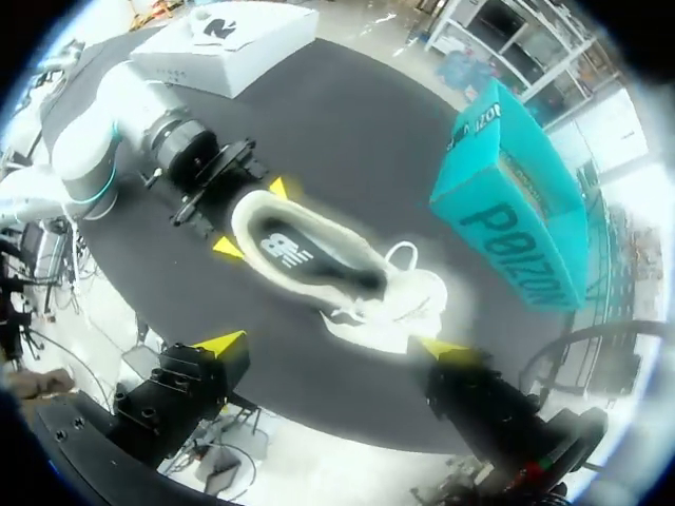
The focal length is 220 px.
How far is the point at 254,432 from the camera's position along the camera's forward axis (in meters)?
0.72

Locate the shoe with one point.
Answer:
[316,259]

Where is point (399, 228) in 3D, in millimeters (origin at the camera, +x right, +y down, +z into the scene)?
(102, -40, 319)

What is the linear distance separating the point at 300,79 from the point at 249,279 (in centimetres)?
37.7

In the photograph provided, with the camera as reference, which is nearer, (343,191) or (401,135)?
(343,191)

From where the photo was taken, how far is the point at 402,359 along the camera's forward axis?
0.978 ft

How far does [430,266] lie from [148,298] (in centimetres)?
43.7

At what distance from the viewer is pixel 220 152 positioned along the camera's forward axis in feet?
0.75

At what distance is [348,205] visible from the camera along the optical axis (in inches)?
12.20

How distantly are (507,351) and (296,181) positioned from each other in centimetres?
54.1

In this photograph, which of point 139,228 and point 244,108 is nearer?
point 139,228

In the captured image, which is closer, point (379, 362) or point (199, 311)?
point (199, 311)

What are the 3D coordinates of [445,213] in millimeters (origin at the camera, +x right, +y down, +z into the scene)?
(183, -66, 315)

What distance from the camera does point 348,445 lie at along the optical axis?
944mm

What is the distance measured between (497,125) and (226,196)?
1.268 feet

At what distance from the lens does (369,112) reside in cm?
33.9

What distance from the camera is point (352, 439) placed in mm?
271

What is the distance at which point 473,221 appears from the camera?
286 millimetres

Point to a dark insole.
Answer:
(284, 248)
